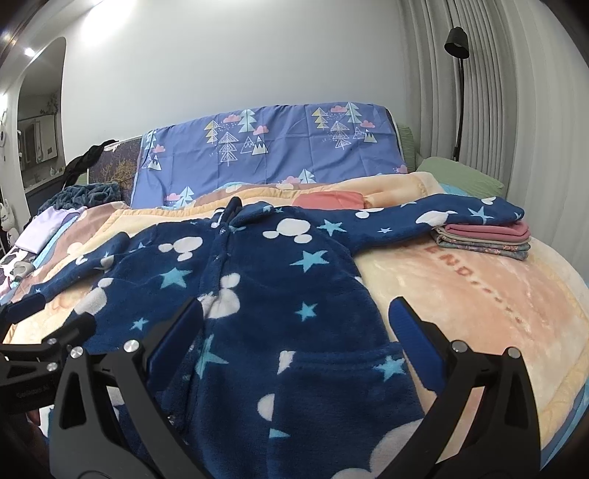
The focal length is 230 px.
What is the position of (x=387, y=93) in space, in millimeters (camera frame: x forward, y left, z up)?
(1215, -623, 950)

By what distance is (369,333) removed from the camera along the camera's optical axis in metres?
0.193

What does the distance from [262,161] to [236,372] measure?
102.2cm

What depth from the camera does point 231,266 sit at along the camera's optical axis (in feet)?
1.027

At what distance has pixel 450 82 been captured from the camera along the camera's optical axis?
827 millimetres

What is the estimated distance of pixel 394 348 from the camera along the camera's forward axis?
16.6cm

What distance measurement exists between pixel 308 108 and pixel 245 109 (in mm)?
339

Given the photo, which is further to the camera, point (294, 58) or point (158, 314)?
point (294, 58)

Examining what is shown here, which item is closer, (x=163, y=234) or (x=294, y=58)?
(x=163, y=234)

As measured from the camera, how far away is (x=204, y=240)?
15.59 inches

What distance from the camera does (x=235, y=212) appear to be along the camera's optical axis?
462 mm

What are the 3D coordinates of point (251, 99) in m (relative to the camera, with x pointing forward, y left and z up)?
(1.119, 0.248, 0.780)

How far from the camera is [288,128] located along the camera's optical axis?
1079 mm

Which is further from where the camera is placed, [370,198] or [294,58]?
[294,58]

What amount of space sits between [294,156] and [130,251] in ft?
2.919

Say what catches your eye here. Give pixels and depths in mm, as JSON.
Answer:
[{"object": "peach blanket", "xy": [479, 287], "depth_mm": 224}]

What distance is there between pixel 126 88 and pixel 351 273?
1.646m

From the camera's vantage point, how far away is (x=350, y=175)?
1.064m
